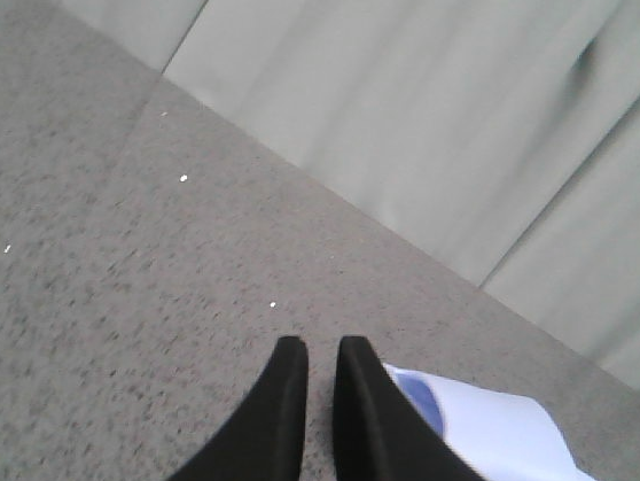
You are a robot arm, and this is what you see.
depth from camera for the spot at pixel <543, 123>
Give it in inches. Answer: Approx. 23.6 in
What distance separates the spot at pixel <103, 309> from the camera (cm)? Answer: Approx. 27.7 cm
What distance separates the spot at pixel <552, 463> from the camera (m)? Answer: Approx. 0.305 m
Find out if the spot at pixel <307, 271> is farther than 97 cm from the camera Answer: No
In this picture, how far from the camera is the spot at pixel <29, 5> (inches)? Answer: Approx. 20.6 in
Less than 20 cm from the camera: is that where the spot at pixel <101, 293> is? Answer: No
